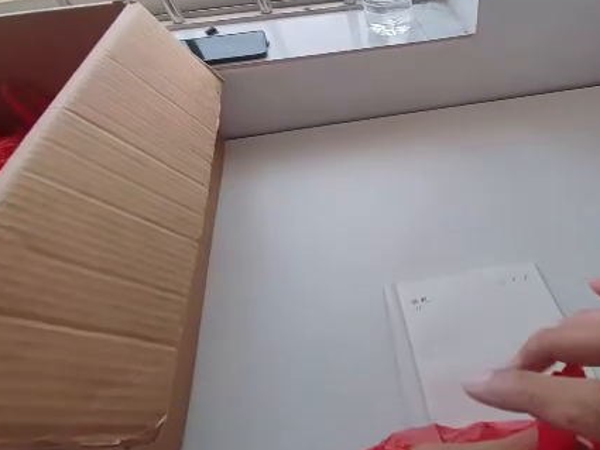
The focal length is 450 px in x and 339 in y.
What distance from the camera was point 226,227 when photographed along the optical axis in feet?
2.283

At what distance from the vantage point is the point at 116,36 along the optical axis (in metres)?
0.393

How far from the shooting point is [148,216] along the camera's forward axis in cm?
36.0

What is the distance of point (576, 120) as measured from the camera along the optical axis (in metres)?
0.543

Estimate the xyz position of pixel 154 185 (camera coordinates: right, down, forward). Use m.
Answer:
(-0.108, -0.043, 0.372)

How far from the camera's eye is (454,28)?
1.703 feet

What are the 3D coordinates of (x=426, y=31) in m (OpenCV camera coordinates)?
(0.165, -0.343, 0.530)

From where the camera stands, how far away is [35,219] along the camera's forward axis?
0.952 ft

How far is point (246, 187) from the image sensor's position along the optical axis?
66.6cm

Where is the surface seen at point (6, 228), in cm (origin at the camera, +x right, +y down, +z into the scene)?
(-14.6, -0.3, 27.6)

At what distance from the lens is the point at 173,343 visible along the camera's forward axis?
355 mm

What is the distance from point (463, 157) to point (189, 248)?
0.387m

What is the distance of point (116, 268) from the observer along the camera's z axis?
32.7 centimetres
